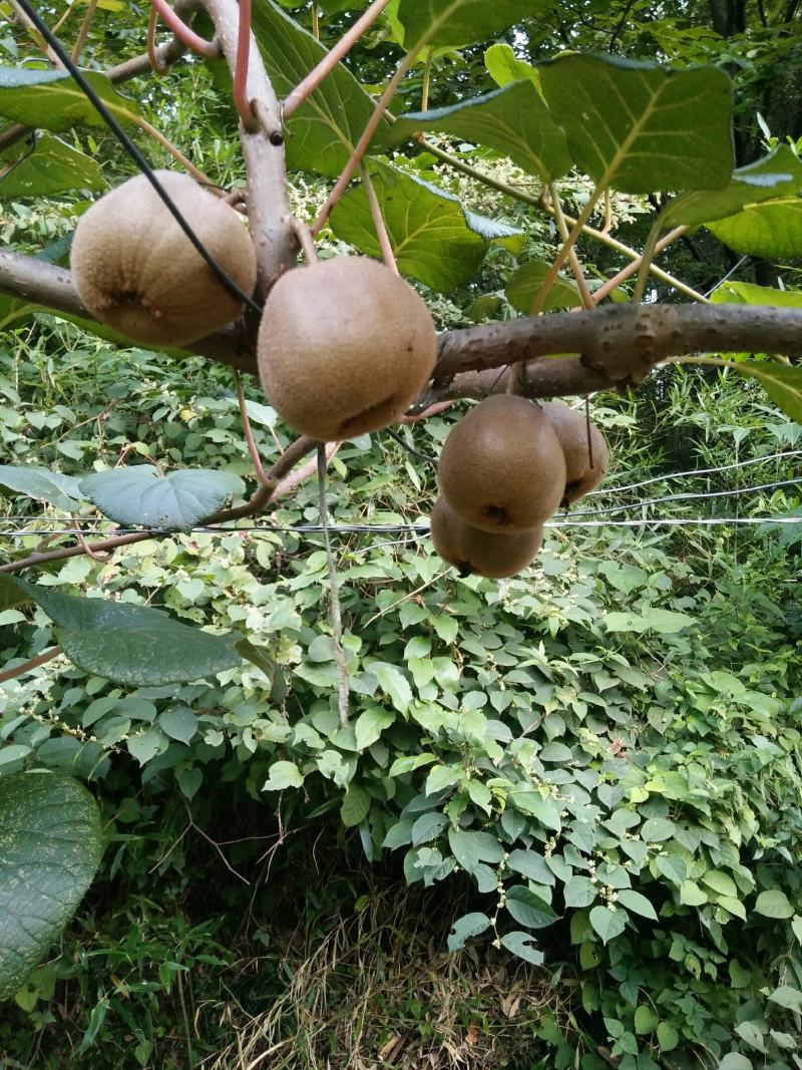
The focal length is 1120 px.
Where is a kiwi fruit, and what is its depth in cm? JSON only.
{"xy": [161, 261], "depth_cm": 33.2}
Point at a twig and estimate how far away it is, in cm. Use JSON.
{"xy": [333, 596], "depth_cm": 37.8}
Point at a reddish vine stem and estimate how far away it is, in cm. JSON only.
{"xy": [250, 431], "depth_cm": 47.7}
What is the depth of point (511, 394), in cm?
40.9
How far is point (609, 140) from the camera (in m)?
0.370
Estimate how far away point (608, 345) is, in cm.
35.6
